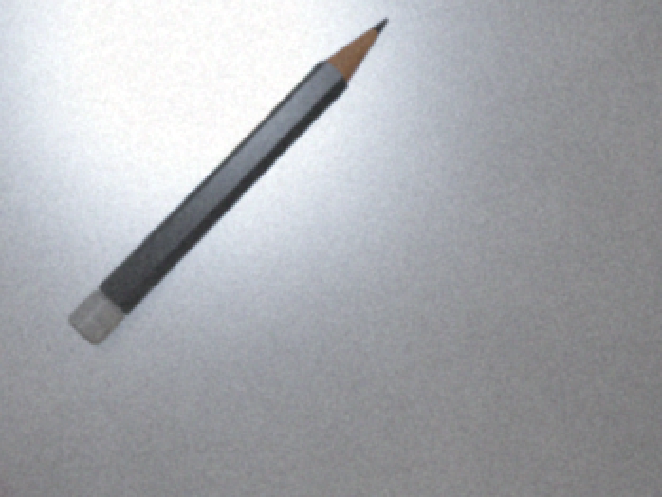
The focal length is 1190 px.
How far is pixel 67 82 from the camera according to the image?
312 mm

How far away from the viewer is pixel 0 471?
0.297 meters

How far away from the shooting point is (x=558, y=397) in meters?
0.305

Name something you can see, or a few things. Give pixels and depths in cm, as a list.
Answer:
- pencil (220, 190): 29.9 cm

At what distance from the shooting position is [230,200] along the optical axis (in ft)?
0.989

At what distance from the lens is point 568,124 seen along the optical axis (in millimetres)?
316

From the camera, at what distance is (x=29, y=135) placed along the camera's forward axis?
0.309m
